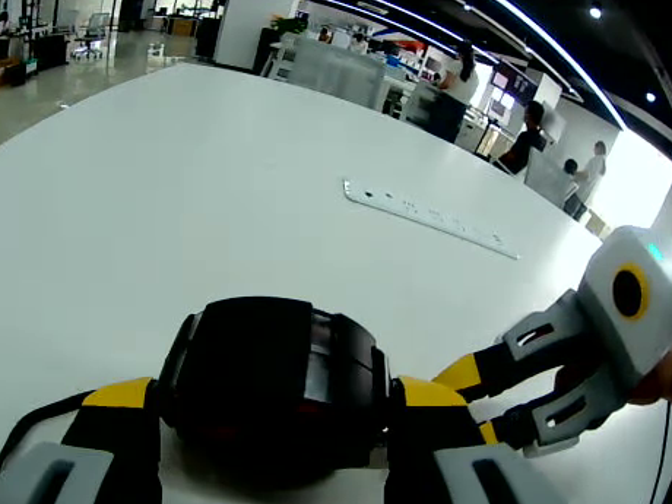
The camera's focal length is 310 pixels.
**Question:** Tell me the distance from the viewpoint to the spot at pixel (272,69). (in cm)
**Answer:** 241.9

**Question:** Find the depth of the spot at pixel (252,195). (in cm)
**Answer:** 28.9

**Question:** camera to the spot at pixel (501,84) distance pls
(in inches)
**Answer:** 110.3

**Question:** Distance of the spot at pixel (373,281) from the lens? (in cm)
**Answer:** 25.9

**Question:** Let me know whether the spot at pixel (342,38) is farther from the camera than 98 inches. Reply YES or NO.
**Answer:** YES

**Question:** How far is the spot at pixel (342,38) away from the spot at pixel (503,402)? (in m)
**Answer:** 5.424

